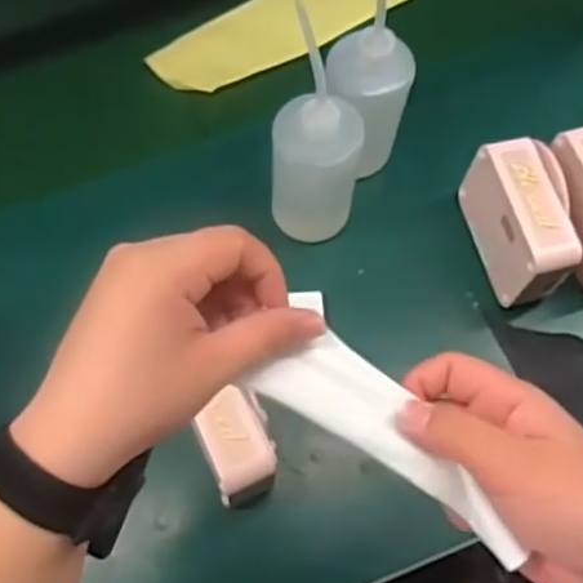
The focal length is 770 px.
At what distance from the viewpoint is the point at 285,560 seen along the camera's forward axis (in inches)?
25.97

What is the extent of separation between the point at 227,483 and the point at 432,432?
0.816 feet

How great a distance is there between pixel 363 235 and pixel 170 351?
0.441 meters

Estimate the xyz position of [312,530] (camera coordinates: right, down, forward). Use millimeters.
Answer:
(17, 203, 665)

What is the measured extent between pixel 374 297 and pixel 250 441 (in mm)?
214

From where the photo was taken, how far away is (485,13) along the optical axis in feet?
2.830

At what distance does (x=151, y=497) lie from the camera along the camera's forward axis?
0.643 metres

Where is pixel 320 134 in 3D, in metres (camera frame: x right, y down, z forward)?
(0.022, -0.126, 0.616)

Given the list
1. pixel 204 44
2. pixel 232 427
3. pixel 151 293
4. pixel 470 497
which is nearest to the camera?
pixel 151 293

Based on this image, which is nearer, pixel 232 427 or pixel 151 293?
pixel 151 293

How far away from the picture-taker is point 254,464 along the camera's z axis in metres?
0.574

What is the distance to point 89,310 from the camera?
1.108ft

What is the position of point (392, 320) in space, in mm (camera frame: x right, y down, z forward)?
(92, 26, 718)

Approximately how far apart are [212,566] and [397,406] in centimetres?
34.7

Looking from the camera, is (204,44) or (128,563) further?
(204,44)

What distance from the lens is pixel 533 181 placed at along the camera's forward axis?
65.7 cm

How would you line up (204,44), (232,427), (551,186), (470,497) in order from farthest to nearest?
1. (204,44)
2. (551,186)
3. (232,427)
4. (470,497)

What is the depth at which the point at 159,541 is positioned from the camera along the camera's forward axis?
25.15 inches

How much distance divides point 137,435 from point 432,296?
1.484 ft

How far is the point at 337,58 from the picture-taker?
2.104 ft

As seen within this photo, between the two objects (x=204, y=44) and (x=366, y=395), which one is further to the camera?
(x=204, y=44)

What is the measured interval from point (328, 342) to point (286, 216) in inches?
13.54

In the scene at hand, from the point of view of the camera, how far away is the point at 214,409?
22.64 inches
